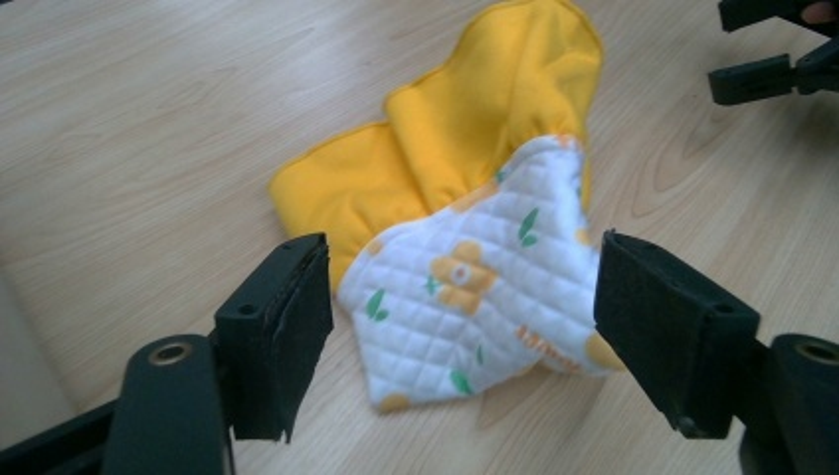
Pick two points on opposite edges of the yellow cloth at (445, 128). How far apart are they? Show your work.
True span ≈ 17.3 cm
Edge pixels: (283, 225), (596, 38)
Span in the image = √((596 - 283)² + (225 - 38)²) = 365 px
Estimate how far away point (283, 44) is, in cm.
32.5
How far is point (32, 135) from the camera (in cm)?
26.5
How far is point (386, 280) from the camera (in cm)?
19.1
